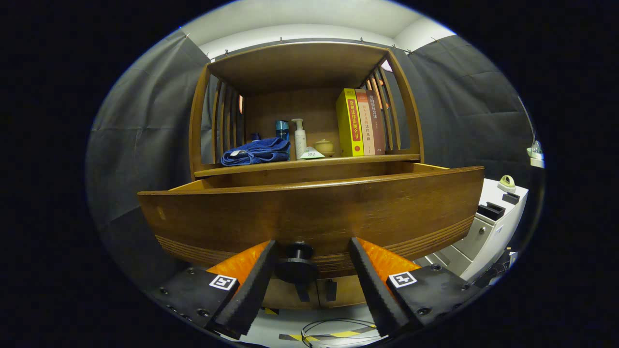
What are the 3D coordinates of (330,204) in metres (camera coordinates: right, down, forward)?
(0.014, 0.024, 0.135)

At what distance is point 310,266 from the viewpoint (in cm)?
11.3

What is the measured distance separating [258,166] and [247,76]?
43.7 centimetres

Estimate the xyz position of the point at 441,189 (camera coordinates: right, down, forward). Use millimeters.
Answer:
(147, 12, 138)

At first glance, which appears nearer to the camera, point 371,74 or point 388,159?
point 388,159

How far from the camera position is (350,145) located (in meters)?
0.489

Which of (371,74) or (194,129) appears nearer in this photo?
(194,129)

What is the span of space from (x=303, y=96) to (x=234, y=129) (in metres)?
0.340

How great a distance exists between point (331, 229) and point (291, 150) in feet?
1.762

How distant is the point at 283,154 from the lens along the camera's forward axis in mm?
455

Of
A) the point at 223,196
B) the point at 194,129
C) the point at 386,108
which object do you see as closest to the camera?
the point at 223,196

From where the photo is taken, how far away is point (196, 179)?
306 millimetres

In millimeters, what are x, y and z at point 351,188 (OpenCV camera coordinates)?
(33, 8, 133)

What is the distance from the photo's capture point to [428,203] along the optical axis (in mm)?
141

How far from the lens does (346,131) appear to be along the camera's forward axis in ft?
1.647

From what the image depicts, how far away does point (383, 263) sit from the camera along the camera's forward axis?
9.1 cm

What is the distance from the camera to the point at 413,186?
0.135 metres

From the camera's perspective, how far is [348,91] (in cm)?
45.1

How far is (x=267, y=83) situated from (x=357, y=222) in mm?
653

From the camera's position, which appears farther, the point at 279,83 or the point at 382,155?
the point at 279,83

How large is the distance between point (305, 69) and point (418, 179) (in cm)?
55.7

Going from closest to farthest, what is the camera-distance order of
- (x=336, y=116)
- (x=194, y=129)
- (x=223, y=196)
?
(x=223, y=196)
(x=194, y=129)
(x=336, y=116)

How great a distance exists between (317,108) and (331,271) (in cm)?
66.6
